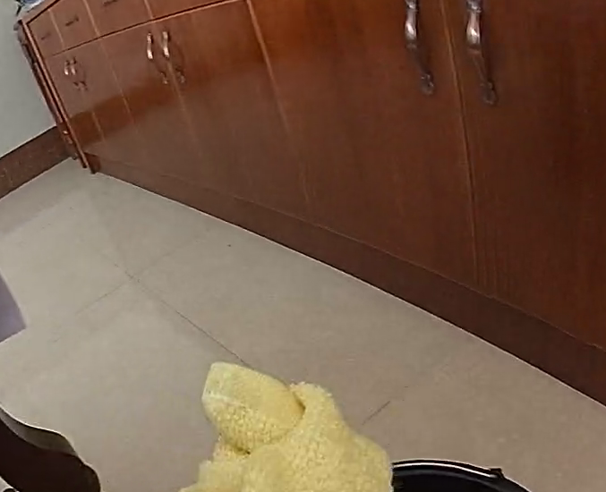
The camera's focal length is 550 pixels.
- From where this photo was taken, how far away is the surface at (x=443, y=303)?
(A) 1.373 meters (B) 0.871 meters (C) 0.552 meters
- B
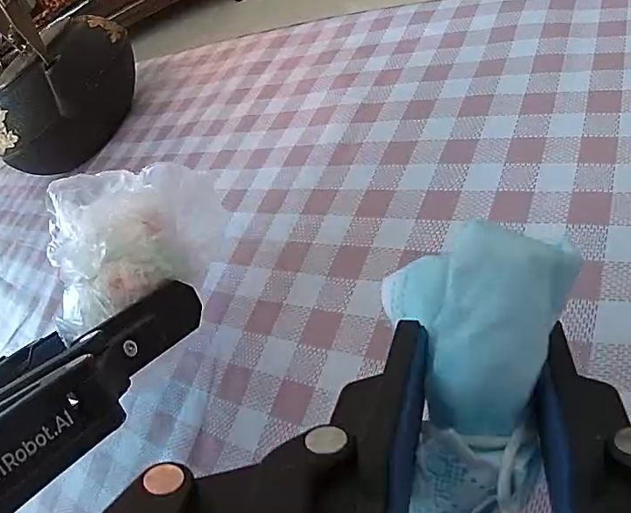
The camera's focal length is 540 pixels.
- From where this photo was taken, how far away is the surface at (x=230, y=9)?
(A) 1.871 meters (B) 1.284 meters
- A
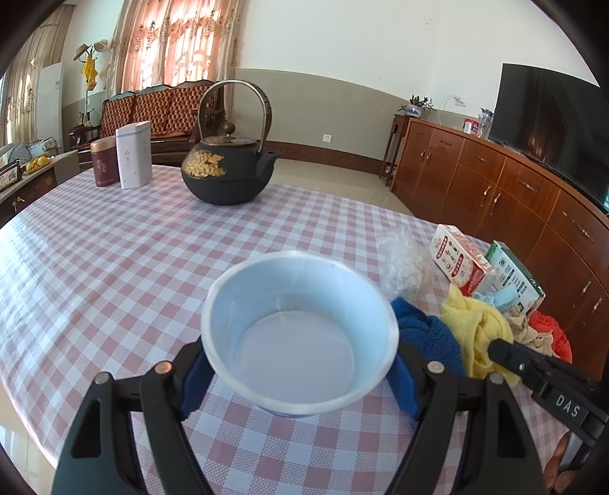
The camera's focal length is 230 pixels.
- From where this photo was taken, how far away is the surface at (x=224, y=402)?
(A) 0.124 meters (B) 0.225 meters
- A
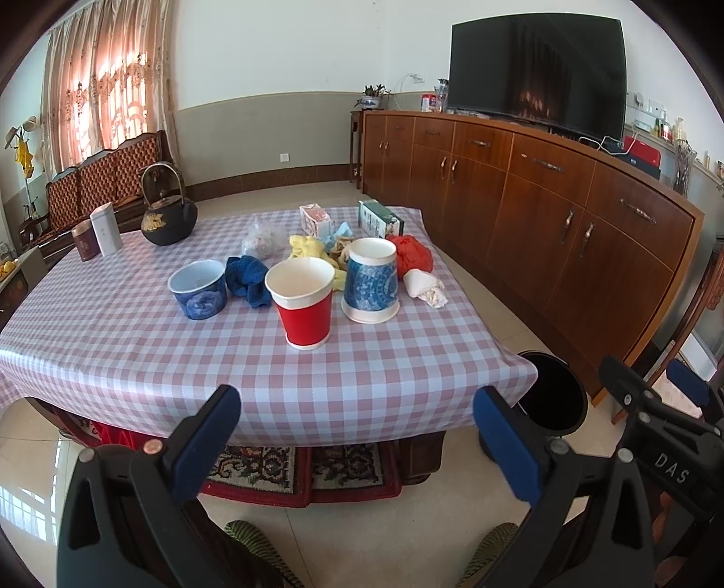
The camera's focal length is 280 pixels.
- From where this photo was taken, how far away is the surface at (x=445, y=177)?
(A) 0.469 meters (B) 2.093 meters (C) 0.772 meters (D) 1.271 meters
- D
